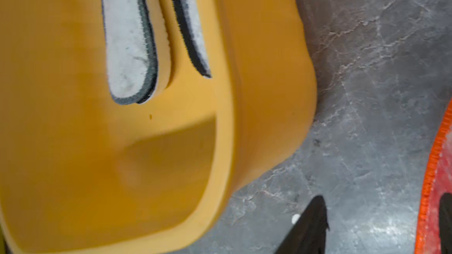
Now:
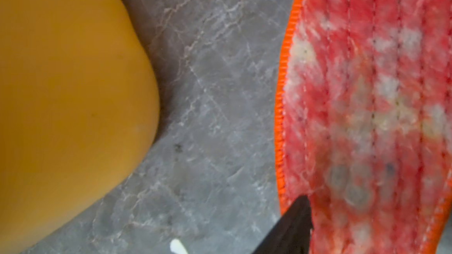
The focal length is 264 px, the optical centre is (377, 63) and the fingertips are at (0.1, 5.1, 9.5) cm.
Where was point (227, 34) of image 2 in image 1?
[381, 63]
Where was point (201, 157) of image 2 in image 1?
[335, 155]
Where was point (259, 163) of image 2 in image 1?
[386, 173]
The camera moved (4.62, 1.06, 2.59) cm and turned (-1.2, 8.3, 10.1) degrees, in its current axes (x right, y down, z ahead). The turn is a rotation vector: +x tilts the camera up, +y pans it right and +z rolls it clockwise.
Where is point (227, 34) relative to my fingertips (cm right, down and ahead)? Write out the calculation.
Match in image 1: (381, 63)
Lens distortion: small
With the camera's turn undone = (381, 63) rotated by (1.2, -8.3, -10.1) degrees = (342, 60)
Disparity in x = 342 − 227 = 115 px
Pixels from centre = 342 − 377 = -35 px
Depth = (focal length × move right − pixels from centre × move ahead) / disparity = (264 × 4.62 − (-35) × 2.59) / 115 = (1219.68 − (-90.65)) / 115 = 1310.33 / 115 = 11.4 cm
Right of the camera = (x − centre x) × depth / focal length = (227 − 377) × 11.4 / 264 = -6.5 cm
Down from the camera = (y − centre y) × depth / focal length = (34 − 63) × 11.4 / 264 = -1.3 cm
Offset = (right, down, depth) − fingertips = (-6.5, -1.3, 11.4) − (0.1, 5.1, 9.5) = (-6.6, -6.4, 1.9) cm
Is that point where the fingertips would close? no
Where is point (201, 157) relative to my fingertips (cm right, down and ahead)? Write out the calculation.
Match in image 1: (335, 155)
Lens distortion: small
With the camera's turn undone = (335, 155) rotated by (1.2, -8.3, -10.1) degrees = (312, 161)
Disparity in x = 312 − 201 = 111 px
Pixels from centre = 312 − 377 = -65 px
Depth = (focal length × move right − pixels from centre × move ahead) / disparity = (264 × 4.62 − (-65) × 2.59) / 111 = (1219.68 − (-168.35)) / 111 = 1388.03 / 111 = 12.5 cm
Right of the camera ≈ -8.4 cm
Down from the camera ≈ 4.2 cm
Offset = (right, down, depth) − fingertips = (-8.4, 4.2, 12.5) − (0.1, 5.1, 9.5) = (-8.5, -0.9, 3.0) cm
Is that point where the fingertips would close? no
